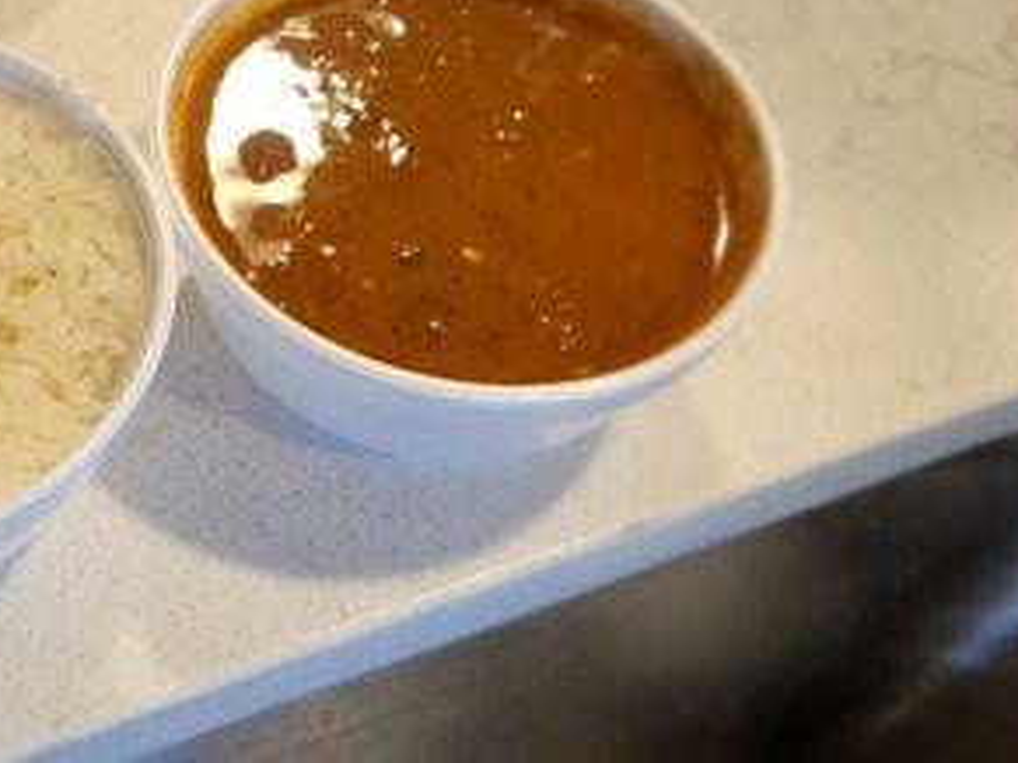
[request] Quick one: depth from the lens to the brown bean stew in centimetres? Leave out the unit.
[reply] 43.5
